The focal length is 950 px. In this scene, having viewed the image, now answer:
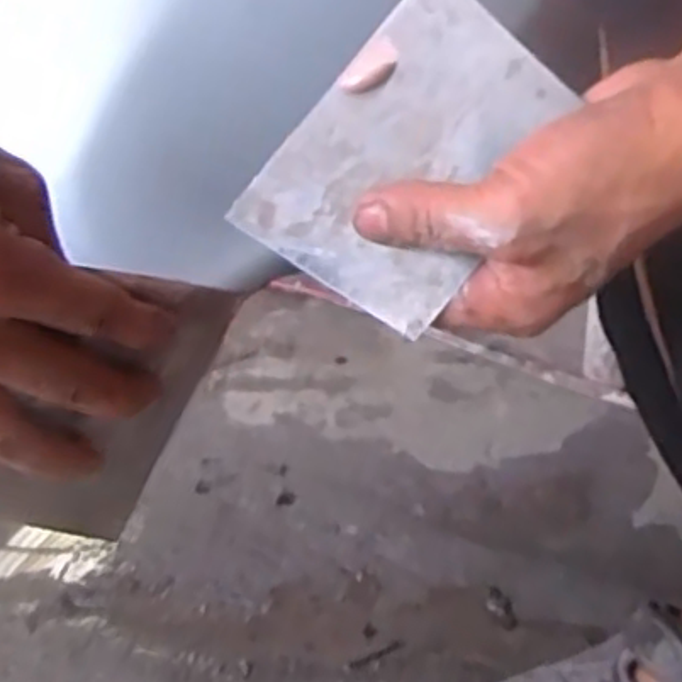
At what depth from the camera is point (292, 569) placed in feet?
2.193

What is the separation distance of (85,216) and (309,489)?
39.5 centimetres

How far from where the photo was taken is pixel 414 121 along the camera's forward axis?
35.5 cm

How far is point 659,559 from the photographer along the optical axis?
0.664m

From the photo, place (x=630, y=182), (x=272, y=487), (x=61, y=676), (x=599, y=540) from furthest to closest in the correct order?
(x=272, y=487)
(x=599, y=540)
(x=61, y=676)
(x=630, y=182)

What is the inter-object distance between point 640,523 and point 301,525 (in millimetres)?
245

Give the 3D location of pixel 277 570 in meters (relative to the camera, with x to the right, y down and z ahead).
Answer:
(-0.045, 0.161, 0.669)

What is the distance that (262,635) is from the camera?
0.621 m

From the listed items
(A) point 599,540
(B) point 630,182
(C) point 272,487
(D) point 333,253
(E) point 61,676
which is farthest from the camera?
(C) point 272,487

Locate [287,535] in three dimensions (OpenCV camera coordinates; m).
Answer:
(-0.039, 0.143, 0.700)

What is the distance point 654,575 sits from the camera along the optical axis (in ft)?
2.151

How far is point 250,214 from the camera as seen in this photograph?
0.366m

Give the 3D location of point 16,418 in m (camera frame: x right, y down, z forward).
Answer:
(-0.116, 0.027, 0.337)

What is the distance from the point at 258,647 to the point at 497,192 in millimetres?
405

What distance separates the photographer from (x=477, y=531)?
0.691 metres

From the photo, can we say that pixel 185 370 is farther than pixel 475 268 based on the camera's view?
Yes

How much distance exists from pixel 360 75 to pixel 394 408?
0.508 meters

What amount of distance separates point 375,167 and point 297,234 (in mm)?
39

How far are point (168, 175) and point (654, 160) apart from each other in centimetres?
19.6

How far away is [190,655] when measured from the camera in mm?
608

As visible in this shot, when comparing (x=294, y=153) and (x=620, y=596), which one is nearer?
(x=294, y=153)

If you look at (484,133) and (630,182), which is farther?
(484,133)

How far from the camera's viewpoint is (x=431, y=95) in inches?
13.97
